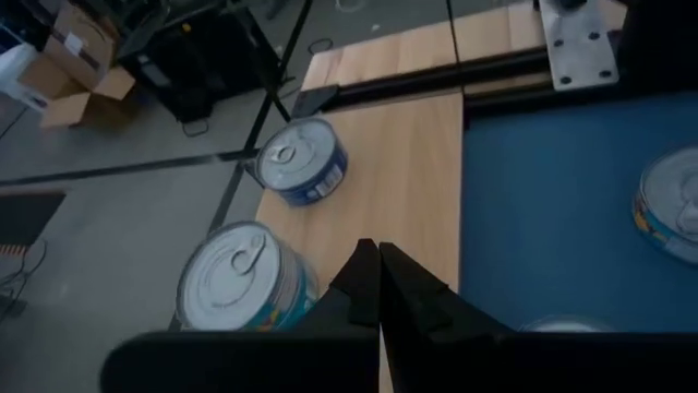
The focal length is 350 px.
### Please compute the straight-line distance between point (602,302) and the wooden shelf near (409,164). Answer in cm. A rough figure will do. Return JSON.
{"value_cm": 17}

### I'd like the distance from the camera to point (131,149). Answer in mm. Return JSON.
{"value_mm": 2339}

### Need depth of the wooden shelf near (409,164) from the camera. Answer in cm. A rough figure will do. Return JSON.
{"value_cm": 31}

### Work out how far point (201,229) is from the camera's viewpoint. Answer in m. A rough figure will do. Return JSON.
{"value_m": 1.65}

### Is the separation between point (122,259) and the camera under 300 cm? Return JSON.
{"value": true}

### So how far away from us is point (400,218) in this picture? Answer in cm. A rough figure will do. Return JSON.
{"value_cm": 28}

